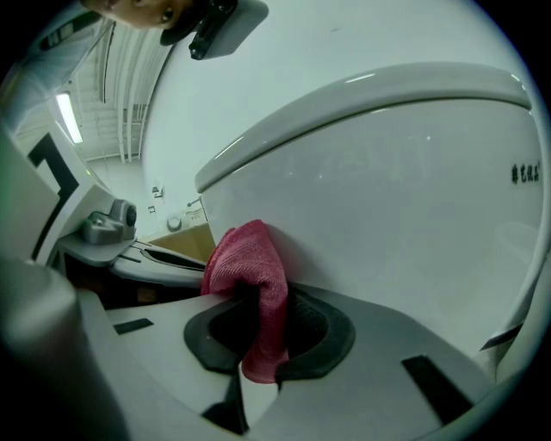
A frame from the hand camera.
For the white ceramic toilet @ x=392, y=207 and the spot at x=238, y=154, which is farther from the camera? the spot at x=238, y=154
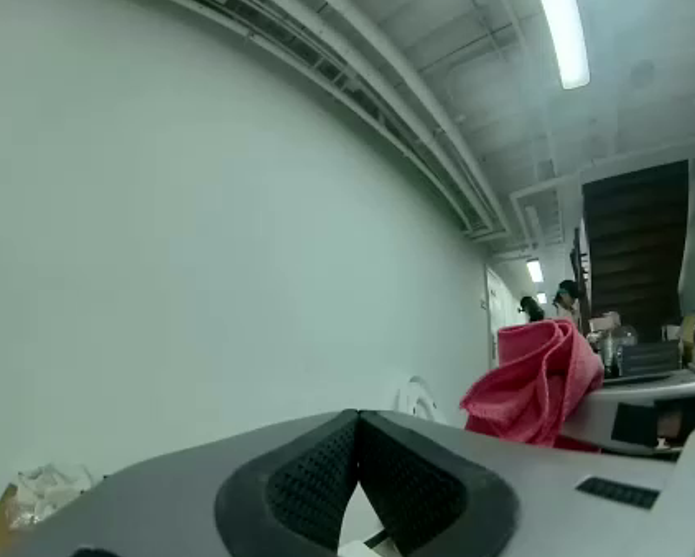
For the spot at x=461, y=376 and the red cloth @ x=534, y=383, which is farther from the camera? the spot at x=461, y=376
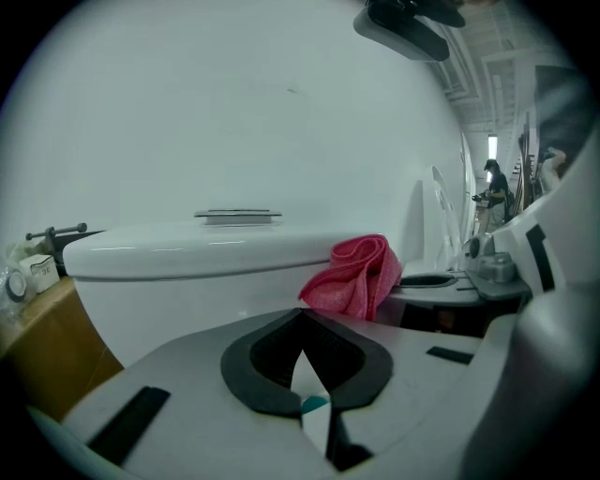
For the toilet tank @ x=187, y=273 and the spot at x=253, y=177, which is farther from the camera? the spot at x=253, y=177
